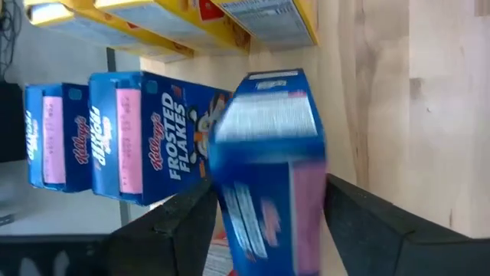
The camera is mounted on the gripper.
[INFO] range to the blue cereal box @ (57,102) from gripper tips: 0.141 meters
[INFO] move to the yellow cereal box @ (89,24) in tool frame: left by 0.112 meters, up by 0.072 meters, forward by 0.077 meters
